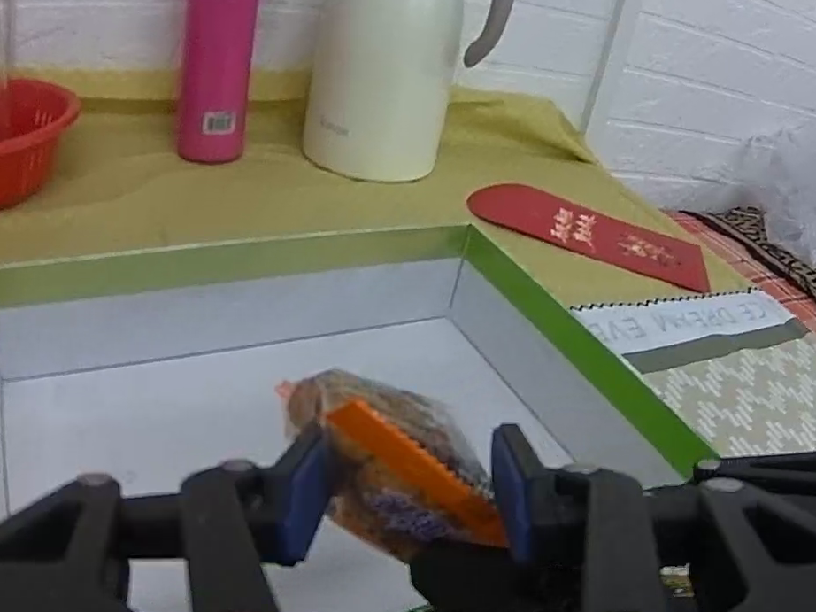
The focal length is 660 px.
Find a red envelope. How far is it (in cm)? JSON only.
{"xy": [586, 233], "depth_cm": 58.7}
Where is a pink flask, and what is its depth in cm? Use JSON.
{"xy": [219, 50], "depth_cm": 51.2}
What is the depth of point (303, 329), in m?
0.365
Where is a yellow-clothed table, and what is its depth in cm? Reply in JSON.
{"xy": [126, 187], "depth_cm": 48.9}
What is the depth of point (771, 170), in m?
0.972
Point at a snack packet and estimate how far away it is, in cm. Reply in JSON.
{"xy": [391, 453], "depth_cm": 13.3}
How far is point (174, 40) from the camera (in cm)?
55.8
